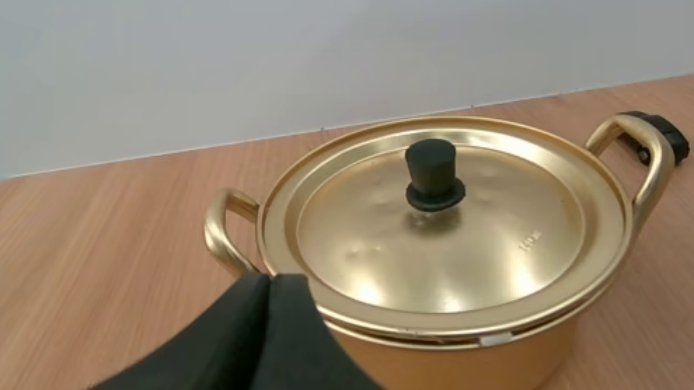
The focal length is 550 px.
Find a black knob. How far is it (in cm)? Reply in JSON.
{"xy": [433, 177], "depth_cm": 24.3}
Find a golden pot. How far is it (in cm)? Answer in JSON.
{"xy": [463, 364], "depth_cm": 20.0}
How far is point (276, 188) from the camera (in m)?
0.28
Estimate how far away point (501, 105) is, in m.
0.49
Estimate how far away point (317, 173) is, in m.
0.29
